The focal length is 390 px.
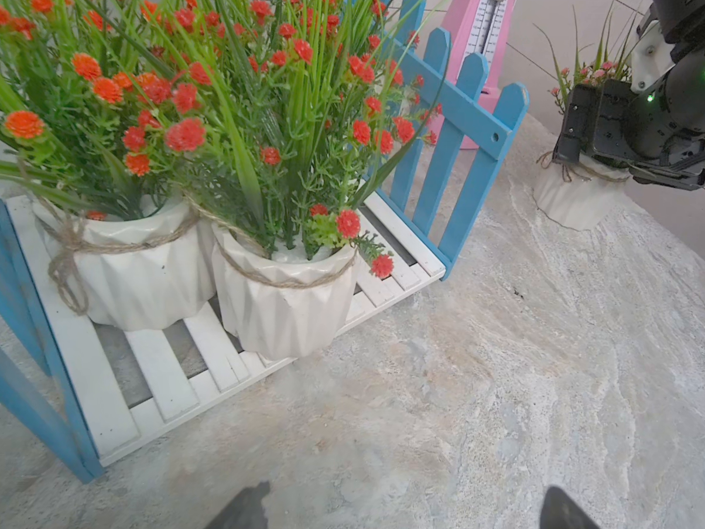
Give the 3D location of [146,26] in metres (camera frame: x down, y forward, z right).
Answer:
(-0.096, 0.185, -0.087)

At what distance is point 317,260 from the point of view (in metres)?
0.215

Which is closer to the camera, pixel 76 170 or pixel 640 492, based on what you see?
pixel 76 170

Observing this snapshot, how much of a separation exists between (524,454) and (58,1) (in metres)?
0.339

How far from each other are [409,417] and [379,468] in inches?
1.50

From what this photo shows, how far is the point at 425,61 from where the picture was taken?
29.0 cm

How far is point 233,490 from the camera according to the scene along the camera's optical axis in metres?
0.232

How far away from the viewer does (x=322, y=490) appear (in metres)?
0.236

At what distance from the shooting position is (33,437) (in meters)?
0.241

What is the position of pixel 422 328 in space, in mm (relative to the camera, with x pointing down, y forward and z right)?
(49, 313, 59)

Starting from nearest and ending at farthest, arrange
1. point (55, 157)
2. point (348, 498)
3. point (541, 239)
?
point (55, 157) → point (348, 498) → point (541, 239)

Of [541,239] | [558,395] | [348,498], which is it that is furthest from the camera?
[541,239]

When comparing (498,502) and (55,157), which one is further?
(498,502)

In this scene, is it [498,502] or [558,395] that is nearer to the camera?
[498,502]

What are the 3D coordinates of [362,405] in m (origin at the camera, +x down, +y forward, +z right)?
(0.090, 0.270, 0.009)

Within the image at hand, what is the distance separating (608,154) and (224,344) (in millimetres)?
360

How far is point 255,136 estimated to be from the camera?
0.569 ft

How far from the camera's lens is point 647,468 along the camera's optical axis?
10.34 inches

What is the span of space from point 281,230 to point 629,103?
348 millimetres

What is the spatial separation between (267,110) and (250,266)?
7.7 centimetres

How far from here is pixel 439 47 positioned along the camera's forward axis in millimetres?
275

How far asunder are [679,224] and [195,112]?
2.066ft

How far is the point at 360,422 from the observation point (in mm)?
263
